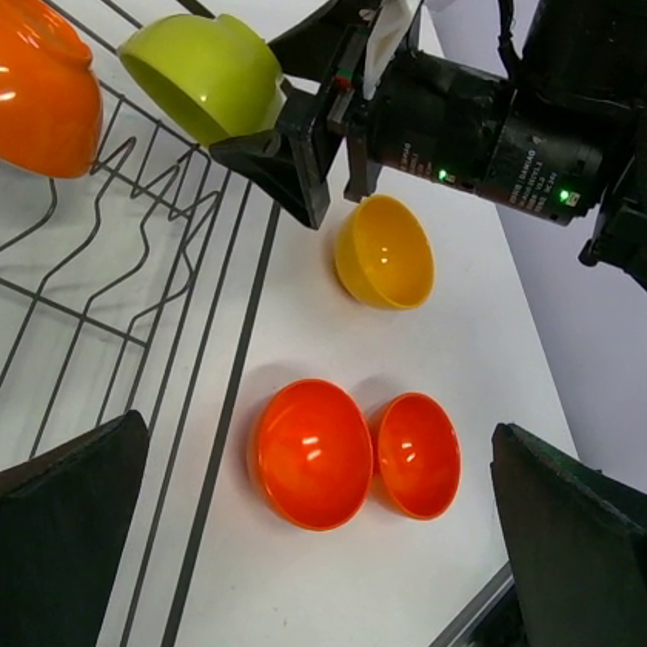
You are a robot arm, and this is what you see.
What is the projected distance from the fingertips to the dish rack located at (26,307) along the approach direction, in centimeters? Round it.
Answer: 18 centimeters.
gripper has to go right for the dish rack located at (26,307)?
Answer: No.
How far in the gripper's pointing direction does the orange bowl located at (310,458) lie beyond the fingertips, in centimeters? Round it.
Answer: 17 centimeters.
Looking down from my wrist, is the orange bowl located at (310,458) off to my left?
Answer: Yes.
